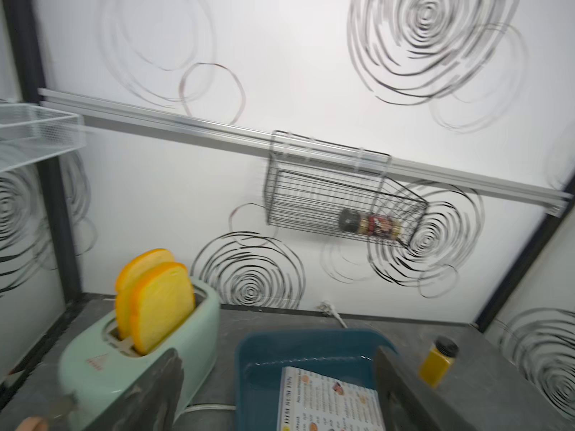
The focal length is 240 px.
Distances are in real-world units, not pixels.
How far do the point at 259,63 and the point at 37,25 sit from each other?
375 millimetres

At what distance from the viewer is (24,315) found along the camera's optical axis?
444 millimetres

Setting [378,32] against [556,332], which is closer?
[378,32]

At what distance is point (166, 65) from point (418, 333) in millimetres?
878

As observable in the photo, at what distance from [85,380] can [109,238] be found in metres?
0.383

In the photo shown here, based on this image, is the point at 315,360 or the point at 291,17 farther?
the point at 315,360

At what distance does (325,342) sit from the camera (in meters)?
0.529

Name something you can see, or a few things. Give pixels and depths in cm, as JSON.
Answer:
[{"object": "mint-green plastic toaster", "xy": [94, 369], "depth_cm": 27.4}]

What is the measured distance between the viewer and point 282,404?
43.7 cm

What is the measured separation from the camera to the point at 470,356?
2.215ft

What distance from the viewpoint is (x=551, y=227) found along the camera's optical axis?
2.234ft

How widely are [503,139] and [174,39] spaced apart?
0.740 meters

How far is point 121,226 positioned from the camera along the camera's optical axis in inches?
22.03

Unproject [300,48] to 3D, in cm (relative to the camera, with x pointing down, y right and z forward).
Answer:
(-29.8, 2.4, 46.3)

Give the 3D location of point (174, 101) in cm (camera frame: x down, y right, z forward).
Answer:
(-21.2, -22.4, 46.7)

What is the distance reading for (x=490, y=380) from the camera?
0.616 m

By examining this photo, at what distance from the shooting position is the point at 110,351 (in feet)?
0.970

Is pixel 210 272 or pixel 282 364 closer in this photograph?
pixel 282 364
